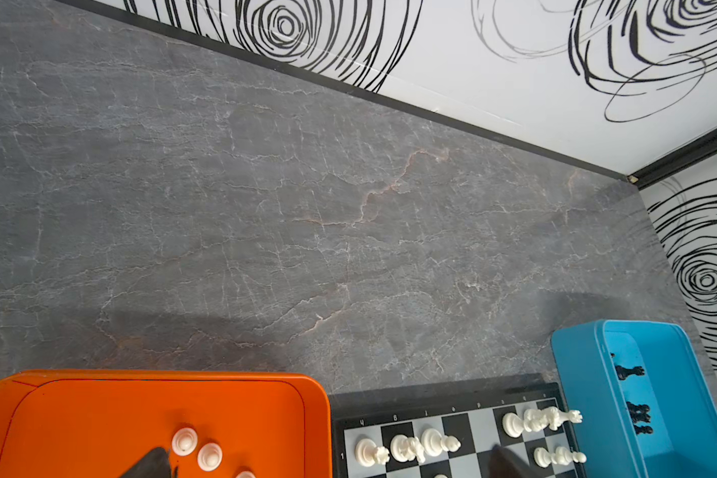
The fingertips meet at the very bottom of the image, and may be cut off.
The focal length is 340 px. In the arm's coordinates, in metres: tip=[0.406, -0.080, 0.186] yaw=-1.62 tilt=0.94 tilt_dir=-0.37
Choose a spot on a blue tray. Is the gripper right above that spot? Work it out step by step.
Blue tray: pixel (586, 433)
Going straight down, the gripper lands at: (230, 442)
Error right in the image ≈ 0.375 m
Error up in the image ≈ 0.000 m
Image right, in the arm's axes = (cos(yaw), sin(yaw)) = (cos(-1.62), sin(-1.62)) = (-0.049, -0.999)
Image up, in the arm's axes = (-sin(yaw), cos(yaw)) = (0.999, -0.049)
Move = error right * image right + error up * image up = 0.375 * (-0.049, -0.999) + 0.000 * (0.999, -0.049) = (-0.018, -0.375) m
Target = tip + move = (0.406, -0.080) + (-0.018, -0.375) = (0.388, -0.455) m
Length of the move = sqrt((-0.018)^2 + (-0.375)^2) = 0.375 m
Lined up (within 0.02 m)? 0.375 >= 0.02, so no
